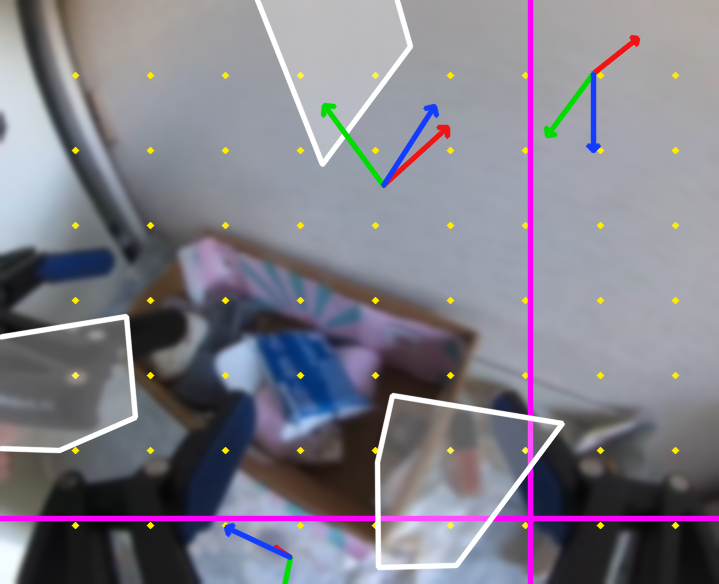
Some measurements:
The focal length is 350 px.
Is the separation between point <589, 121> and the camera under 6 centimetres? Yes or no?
no
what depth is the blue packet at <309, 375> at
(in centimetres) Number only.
26.6
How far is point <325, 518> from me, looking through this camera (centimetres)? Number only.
16.6
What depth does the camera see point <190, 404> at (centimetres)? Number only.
28.0
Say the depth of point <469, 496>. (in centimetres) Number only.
24.5
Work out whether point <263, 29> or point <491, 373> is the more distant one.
point <491, 373>
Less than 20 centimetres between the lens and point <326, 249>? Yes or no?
no
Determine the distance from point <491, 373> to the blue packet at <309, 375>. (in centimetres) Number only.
16.0
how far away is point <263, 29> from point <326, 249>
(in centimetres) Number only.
18.8
